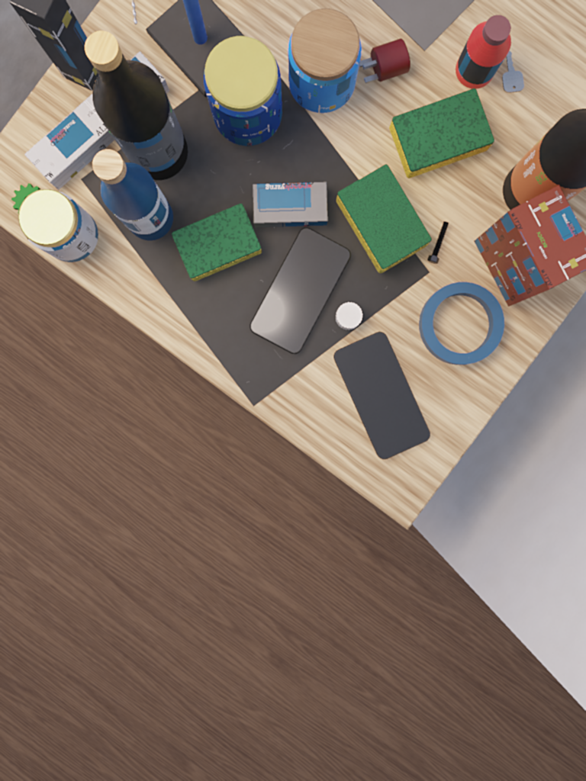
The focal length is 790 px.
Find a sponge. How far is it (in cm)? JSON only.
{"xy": [217, 242], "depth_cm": 98.2}
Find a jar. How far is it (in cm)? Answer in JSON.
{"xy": [58, 225], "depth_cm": 90.8}
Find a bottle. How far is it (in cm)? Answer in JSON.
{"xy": [133, 196], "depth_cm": 84.6}
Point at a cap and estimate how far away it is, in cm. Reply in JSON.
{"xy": [349, 316], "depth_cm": 98.4}
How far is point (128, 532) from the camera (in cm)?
161.7
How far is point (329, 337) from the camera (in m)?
1.011
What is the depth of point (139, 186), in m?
0.845
